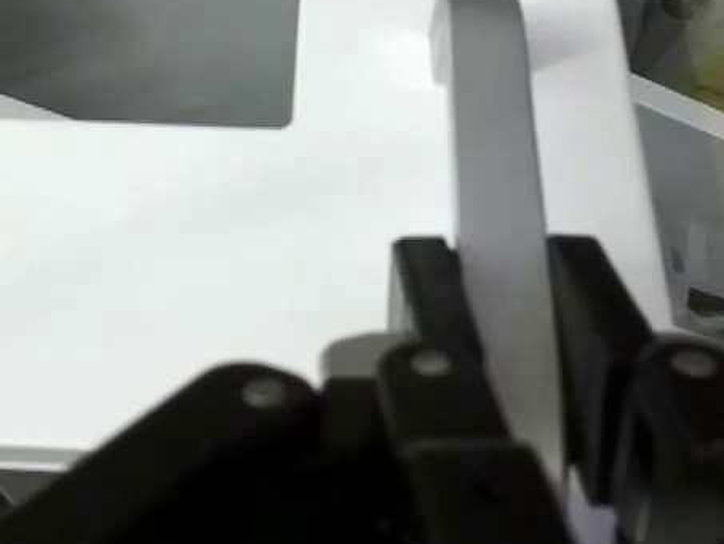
Pixel x=98, y=16 is less than 40 cm from camera, true?
=> No.
Camera distance of the grey handle near x=489, y=116? A rough figure will do.
=> Approx. 18 cm.
Guess how far pixel x=43, y=431 is from the lens. A rough figure will do.
=> Approx. 18 cm.
If I'm looking through this camera, how far away is pixel x=67, y=69? A rough figure will do.
=> Approx. 74 cm.
Give me the range from the camera to pixel x=502, y=192. A rough figure will do.
=> Approx. 17 cm.
